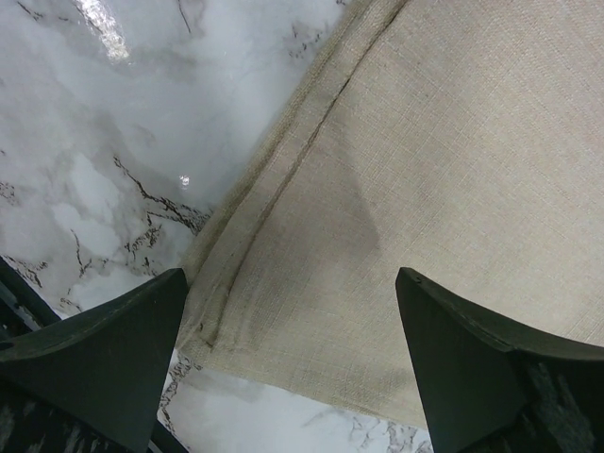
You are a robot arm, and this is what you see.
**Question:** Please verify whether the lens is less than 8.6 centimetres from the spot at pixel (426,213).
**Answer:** Nope.

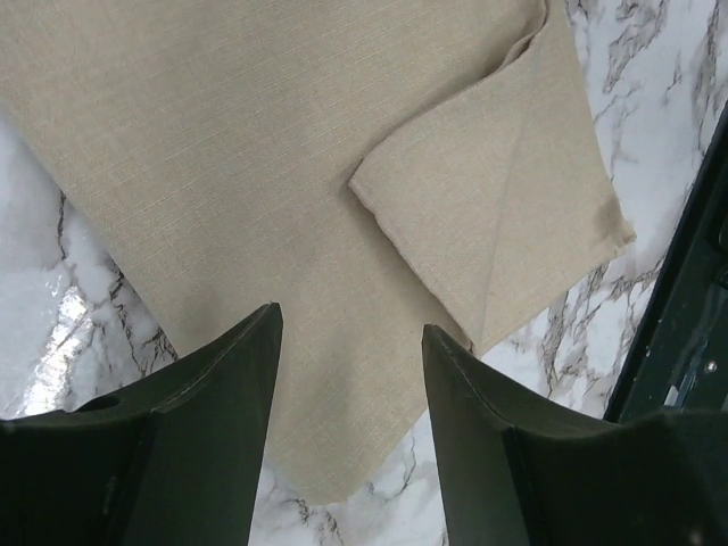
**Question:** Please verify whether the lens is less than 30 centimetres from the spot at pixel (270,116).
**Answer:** Yep.

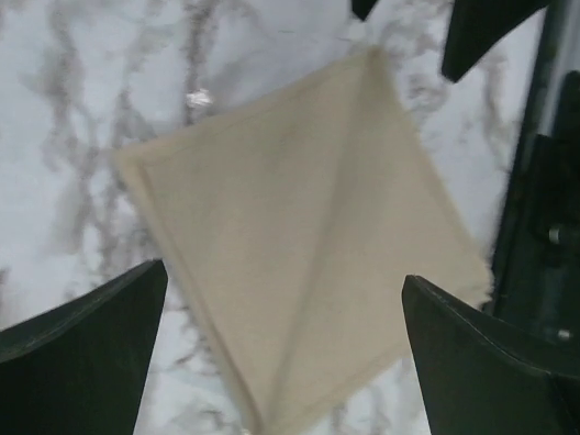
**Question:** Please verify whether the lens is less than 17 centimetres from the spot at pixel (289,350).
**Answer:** Nope.

